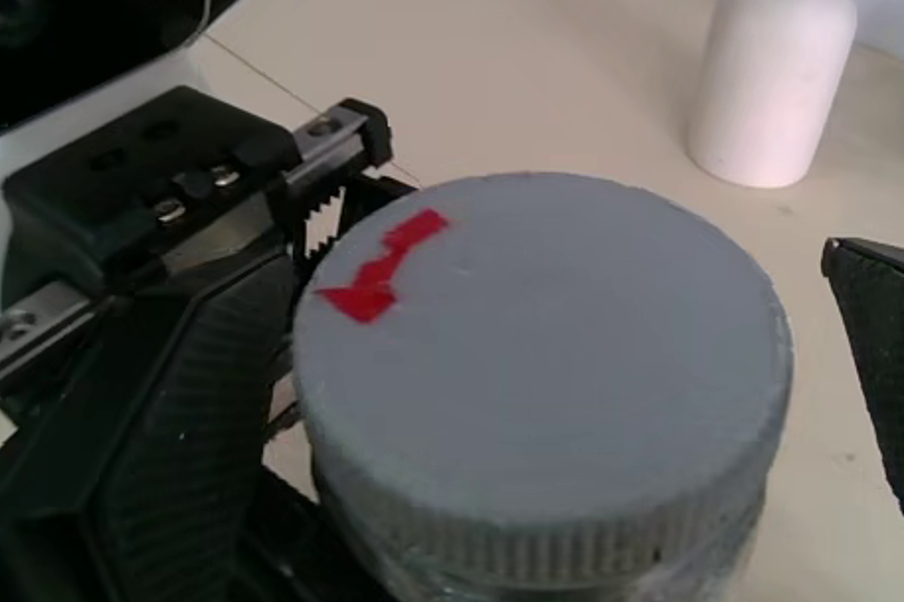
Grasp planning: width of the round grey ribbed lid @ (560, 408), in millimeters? 45 millimeters, roughly.
